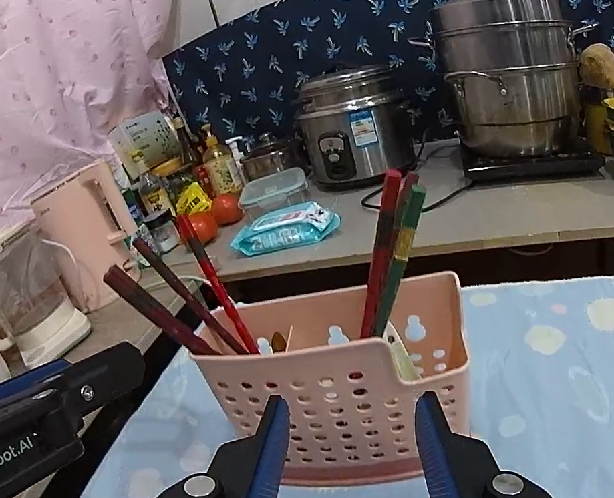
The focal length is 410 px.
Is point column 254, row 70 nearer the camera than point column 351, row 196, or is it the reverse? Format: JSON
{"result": "point column 351, row 196"}
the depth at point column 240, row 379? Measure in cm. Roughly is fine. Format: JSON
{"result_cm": 27}
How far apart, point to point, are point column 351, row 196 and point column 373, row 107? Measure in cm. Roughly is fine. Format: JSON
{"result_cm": 20}
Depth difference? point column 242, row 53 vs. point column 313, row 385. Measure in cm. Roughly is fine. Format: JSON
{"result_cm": 87}
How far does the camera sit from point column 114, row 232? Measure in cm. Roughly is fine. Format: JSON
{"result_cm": 71}
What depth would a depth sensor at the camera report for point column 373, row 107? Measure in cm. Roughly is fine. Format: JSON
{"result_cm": 83}
